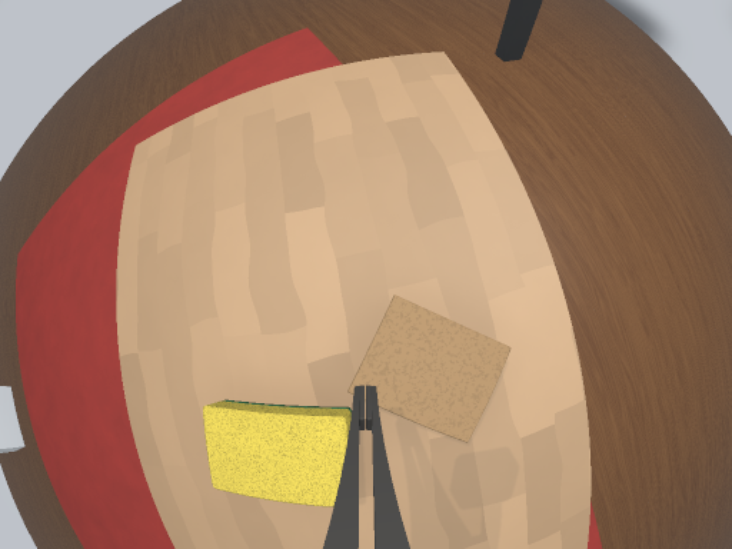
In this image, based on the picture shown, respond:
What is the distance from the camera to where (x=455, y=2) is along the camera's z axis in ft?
4.464

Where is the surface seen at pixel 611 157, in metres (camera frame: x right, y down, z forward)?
(1.206, -0.573, 0.991)

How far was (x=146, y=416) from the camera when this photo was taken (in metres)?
0.213

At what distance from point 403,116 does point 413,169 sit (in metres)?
0.069

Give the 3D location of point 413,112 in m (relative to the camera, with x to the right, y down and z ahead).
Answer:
(0.050, -0.169, 0.268)

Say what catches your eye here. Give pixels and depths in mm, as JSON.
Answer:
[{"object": "sponge", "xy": [276, 451], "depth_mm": 171}, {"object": "box", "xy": [431, 369], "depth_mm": 179}]

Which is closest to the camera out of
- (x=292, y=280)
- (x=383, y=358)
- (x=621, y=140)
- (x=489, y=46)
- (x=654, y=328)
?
(x=383, y=358)

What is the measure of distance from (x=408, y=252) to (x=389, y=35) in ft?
5.545

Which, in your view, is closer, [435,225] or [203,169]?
[435,225]

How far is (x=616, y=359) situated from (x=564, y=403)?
102.2 cm

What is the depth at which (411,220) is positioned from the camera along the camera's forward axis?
9.42 inches

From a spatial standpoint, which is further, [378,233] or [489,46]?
[489,46]

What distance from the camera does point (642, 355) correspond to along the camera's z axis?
0.780 meters

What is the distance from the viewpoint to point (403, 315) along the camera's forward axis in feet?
0.620

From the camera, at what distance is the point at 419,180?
0.812 ft

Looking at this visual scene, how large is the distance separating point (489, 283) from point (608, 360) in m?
1.048

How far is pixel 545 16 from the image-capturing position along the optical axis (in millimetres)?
1324

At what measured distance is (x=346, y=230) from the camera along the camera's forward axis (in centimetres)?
24.1
